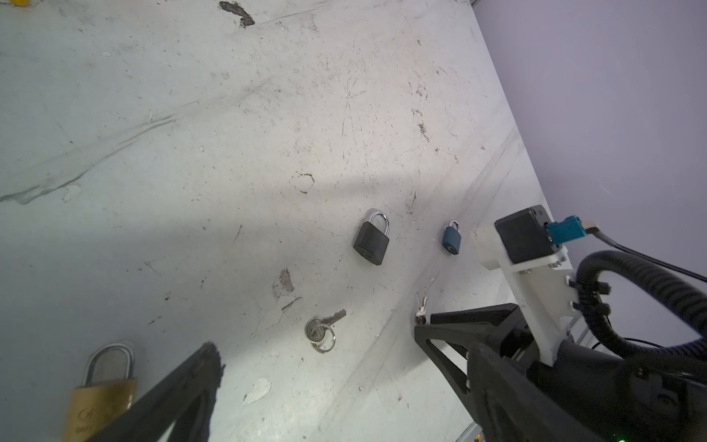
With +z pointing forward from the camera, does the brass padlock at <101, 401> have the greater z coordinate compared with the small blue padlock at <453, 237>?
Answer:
No.
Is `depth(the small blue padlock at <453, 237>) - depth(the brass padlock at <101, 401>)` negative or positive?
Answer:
Positive.
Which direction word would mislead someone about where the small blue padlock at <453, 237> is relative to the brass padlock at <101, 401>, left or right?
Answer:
Left.
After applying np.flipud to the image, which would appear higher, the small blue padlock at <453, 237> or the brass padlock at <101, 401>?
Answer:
The brass padlock.
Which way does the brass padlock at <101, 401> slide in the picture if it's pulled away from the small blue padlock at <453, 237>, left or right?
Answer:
Left.
